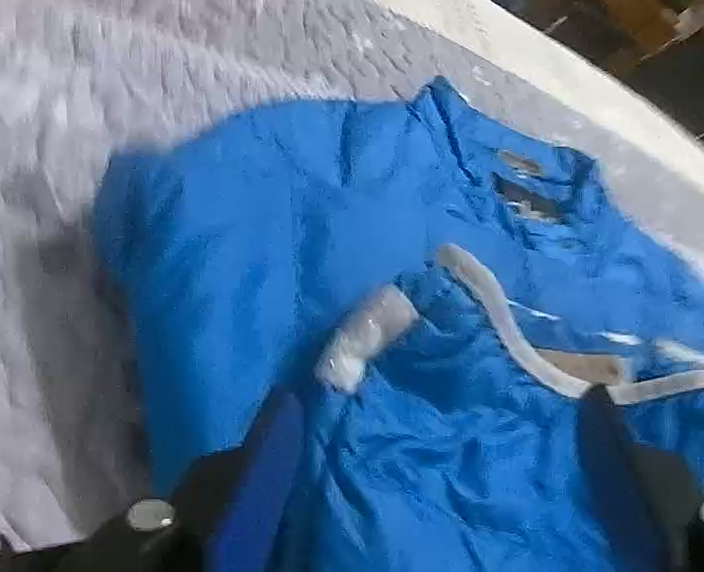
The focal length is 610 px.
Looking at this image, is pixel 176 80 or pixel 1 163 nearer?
pixel 1 163

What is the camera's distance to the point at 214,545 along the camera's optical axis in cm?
7.7

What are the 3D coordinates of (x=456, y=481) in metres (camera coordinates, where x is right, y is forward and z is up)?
(0.030, 0.172, -0.059)

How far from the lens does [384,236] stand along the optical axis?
24.1 centimetres

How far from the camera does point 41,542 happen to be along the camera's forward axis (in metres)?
0.153

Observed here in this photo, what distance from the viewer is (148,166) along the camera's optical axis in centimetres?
19.2

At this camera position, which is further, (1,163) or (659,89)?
(659,89)

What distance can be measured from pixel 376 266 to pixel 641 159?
51.4cm

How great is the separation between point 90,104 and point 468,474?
218 mm

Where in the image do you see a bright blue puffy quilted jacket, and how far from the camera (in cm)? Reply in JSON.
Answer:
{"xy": [437, 492], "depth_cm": 16.7}

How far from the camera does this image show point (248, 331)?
0.182m

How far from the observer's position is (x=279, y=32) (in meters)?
0.358

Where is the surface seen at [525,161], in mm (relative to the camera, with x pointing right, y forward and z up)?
(124, 418, 90)

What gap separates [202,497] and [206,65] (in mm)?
268

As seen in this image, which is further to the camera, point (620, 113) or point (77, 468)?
point (620, 113)

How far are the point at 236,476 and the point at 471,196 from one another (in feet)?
0.947

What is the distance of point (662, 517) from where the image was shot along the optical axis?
0.246 ft

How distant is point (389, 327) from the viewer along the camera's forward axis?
0.598 ft
